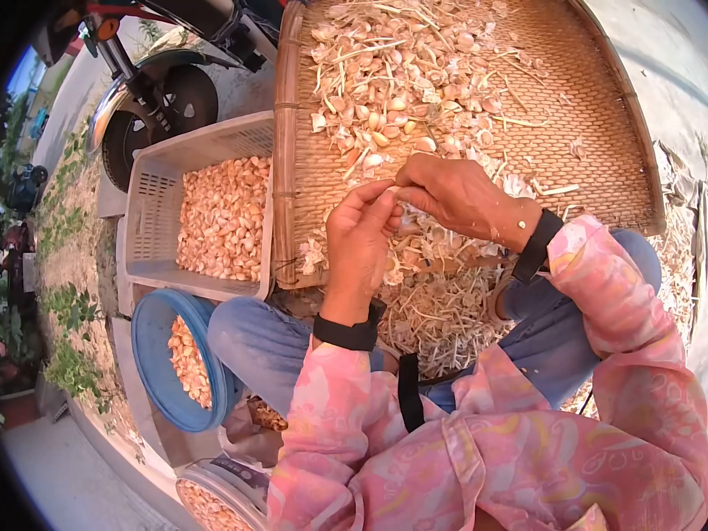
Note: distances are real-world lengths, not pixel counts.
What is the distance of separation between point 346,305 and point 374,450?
0.220m

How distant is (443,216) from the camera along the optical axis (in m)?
0.242

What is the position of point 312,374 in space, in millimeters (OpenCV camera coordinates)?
(-46, 114, 270)

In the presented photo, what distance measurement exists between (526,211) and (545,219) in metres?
0.021

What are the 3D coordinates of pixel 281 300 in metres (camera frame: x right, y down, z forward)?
(-0.212, 0.101, 0.766)

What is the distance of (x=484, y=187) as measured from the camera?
0.732 ft

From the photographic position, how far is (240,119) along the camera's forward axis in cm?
46.3

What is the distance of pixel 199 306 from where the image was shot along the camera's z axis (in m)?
0.464

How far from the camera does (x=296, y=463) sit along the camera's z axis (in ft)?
0.721

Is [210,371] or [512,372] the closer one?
[512,372]

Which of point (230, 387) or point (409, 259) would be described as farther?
point (230, 387)

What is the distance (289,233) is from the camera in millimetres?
381

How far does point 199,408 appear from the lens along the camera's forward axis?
0.553 m

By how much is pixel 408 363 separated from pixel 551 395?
0.808 feet

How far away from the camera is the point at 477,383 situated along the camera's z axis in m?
0.292

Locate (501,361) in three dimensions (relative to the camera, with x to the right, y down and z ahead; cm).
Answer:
(19.7, 13.1, 31.3)

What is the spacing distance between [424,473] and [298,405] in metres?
0.155

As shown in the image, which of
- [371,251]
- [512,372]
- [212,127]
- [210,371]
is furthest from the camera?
[212,127]

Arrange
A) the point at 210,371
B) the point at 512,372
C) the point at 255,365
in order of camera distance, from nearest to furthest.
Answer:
the point at 512,372
the point at 255,365
the point at 210,371

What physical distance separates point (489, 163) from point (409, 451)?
0.383m

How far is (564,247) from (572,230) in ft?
0.079

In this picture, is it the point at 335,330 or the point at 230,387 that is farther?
the point at 230,387

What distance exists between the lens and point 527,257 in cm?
21.4
